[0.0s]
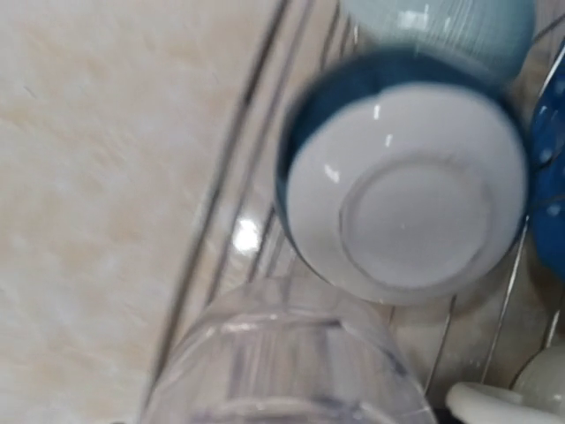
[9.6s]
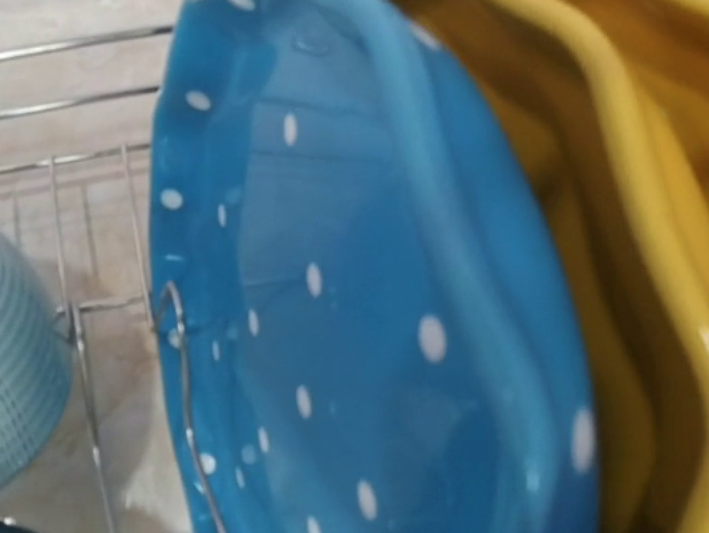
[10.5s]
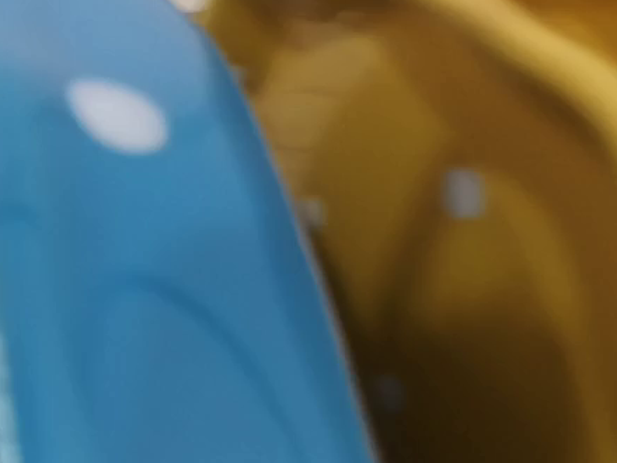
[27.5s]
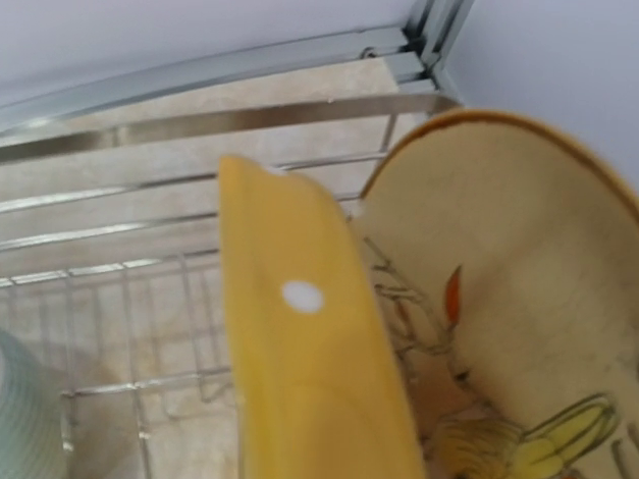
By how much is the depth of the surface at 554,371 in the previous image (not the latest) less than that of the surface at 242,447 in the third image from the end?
126 mm

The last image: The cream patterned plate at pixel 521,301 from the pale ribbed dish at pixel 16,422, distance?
170 mm

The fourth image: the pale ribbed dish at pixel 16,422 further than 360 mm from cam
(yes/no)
no

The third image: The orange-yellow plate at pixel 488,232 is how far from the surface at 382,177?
25 mm

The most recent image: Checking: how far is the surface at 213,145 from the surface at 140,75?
91 mm

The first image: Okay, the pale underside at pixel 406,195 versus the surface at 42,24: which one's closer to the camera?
the pale underside at pixel 406,195

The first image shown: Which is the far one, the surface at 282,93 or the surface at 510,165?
the surface at 282,93

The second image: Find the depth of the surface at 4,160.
272 mm

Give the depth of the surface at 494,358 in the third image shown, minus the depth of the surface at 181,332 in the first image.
-167 mm

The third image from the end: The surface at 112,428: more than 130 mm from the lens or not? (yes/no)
yes

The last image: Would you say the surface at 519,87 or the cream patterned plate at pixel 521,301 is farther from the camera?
the surface at 519,87

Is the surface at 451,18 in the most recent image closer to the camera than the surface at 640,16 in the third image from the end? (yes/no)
no

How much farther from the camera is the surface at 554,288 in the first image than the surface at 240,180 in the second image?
71 mm

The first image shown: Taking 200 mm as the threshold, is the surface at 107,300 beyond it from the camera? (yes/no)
yes

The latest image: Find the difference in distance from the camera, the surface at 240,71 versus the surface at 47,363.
119 mm

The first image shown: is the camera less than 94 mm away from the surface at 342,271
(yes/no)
no

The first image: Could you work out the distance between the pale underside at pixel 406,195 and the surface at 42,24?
329 mm

